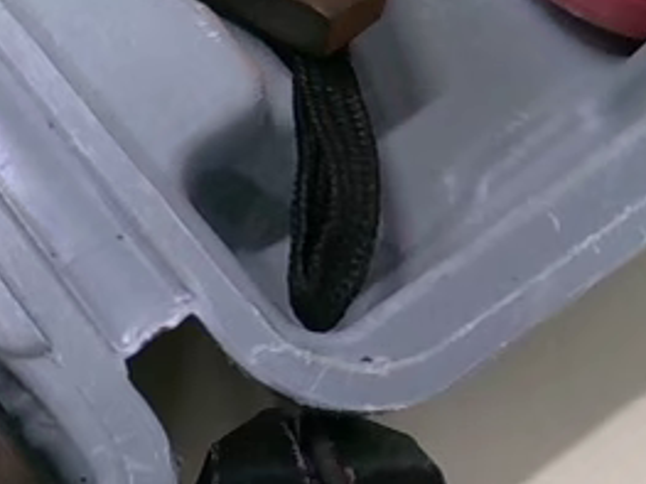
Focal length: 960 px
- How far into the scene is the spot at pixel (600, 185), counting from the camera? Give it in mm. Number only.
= 92
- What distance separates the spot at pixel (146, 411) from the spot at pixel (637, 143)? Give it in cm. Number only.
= 5.1
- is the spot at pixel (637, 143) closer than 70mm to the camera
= No
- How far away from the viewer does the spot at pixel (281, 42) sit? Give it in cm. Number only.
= 10.4
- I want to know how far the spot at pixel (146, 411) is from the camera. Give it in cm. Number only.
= 8.5
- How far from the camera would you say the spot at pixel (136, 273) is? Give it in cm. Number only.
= 9.0
